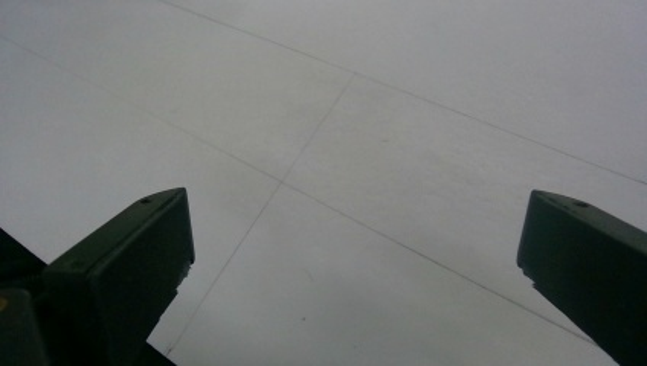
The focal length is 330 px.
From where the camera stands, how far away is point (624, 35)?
8.64 inches

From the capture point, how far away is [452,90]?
215 millimetres

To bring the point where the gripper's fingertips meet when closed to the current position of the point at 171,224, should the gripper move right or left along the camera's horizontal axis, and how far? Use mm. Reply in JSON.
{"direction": "left", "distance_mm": 46}

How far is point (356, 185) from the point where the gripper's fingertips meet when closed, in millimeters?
84

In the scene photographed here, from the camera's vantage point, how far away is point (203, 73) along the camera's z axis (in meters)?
0.24

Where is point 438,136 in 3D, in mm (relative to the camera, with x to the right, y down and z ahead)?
(71, -28, 203)

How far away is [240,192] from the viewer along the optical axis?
20.1 centimetres

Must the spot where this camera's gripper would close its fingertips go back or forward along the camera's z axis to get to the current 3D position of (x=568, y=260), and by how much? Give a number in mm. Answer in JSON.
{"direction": "back", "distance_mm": 42}

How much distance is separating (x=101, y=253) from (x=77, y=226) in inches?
7.05

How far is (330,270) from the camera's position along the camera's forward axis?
0.584 ft

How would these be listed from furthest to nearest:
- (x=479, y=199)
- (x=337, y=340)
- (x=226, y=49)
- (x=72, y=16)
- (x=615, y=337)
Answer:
(x=72, y=16)
(x=226, y=49)
(x=479, y=199)
(x=337, y=340)
(x=615, y=337)

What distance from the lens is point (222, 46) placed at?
249 millimetres

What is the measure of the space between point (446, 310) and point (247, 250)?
0.11m

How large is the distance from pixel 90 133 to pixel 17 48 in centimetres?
12.2

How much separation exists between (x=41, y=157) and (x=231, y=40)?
15.4 cm

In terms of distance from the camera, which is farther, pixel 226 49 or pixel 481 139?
pixel 226 49

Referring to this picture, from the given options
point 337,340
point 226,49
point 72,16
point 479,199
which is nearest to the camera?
point 337,340

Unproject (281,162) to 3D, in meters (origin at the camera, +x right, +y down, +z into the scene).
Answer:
(-0.026, -0.013, 0.206)

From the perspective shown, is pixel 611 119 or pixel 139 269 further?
pixel 611 119

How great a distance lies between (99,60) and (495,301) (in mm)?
315

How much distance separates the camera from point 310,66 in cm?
23.4

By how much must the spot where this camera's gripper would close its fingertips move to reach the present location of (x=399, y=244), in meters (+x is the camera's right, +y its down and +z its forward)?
(0.032, 0.027, 0.068)

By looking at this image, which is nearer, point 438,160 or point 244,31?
point 438,160

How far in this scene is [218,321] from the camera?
173mm

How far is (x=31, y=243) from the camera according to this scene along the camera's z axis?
20.0 centimetres

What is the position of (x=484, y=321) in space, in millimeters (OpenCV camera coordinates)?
(79, 68, 162)

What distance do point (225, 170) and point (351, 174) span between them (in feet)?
0.26
